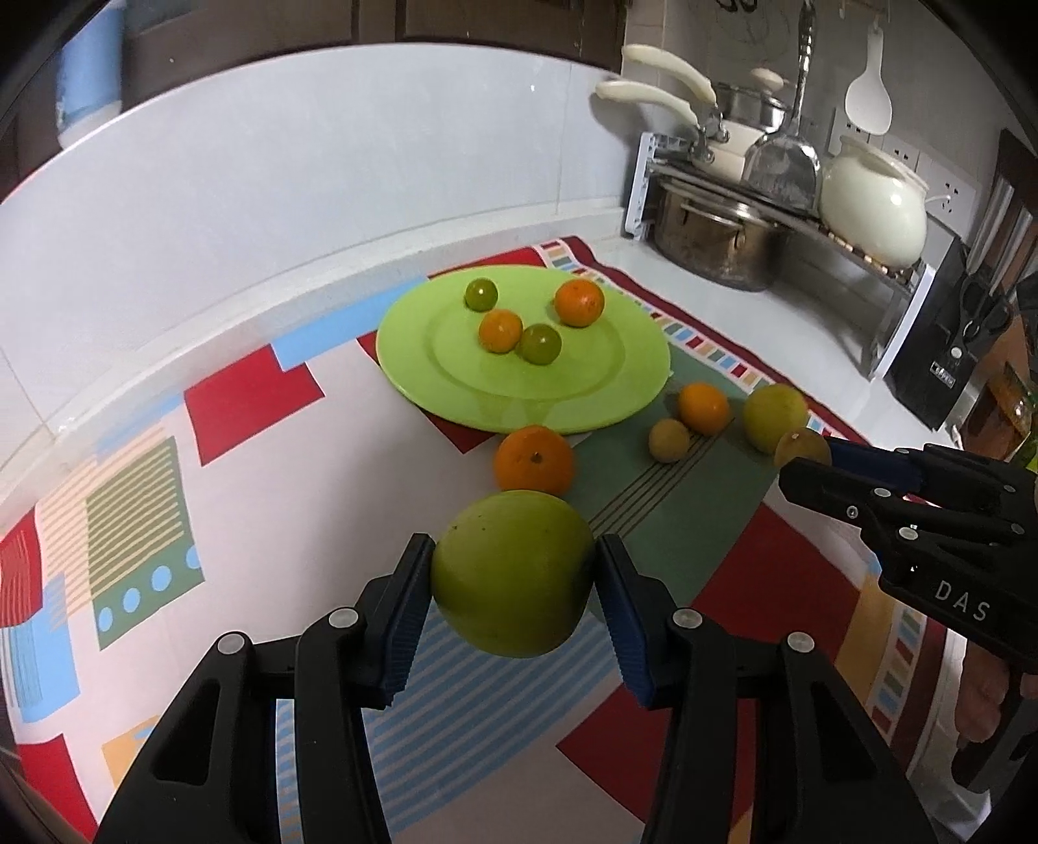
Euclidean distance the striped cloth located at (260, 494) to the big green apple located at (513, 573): 188 mm
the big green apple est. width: 43 mm
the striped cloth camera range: 202 mm
